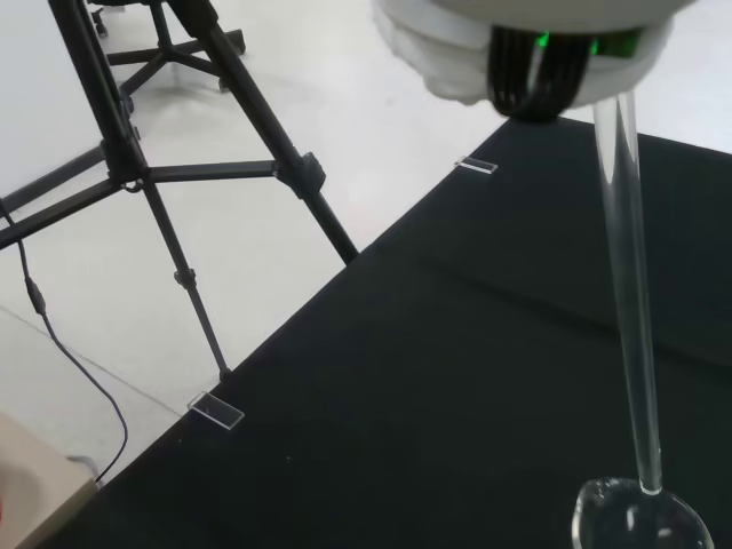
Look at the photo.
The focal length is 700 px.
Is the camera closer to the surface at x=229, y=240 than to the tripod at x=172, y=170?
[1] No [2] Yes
[1] No

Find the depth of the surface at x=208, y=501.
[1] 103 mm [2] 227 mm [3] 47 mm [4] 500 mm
[4] 500 mm

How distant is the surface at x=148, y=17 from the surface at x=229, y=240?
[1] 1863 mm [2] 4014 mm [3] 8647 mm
[1] 1863 mm

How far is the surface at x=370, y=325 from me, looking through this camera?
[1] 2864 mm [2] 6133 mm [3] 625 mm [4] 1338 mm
[3] 625 mm

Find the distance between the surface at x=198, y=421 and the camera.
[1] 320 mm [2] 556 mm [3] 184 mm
[2] 556 mm

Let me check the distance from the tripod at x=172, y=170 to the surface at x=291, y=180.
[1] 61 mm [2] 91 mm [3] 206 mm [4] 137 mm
[4] 137 mm

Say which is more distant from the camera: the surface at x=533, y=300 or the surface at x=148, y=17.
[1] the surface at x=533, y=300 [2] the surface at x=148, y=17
[2] the surface at x=148, y=17

